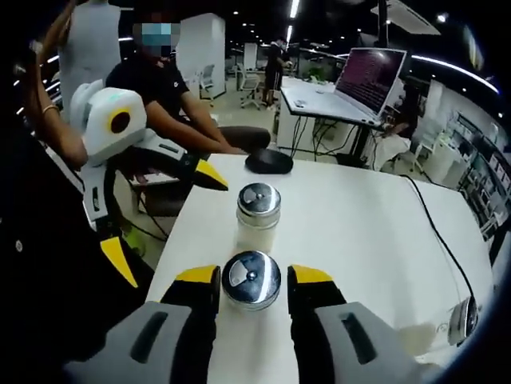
Query: In a NumPy image array indexed as img[row, col] with row 0 at the top, is the row index of the black mouse near [267, 162] smaller than that of the open laptop near [367, 80]?
Result: No.
Query: In the camera's image, would moving the black mouse near [267, 162] straight to the left head it toward the open laptop near [367, 80]?
Result: No.
Query: Wedging a spacer between the black mouse near [267, 162] and the open laptop near [367, 80], should it be placed just left or right of the open laptop near [367, 80] in the image?
Result: Left.
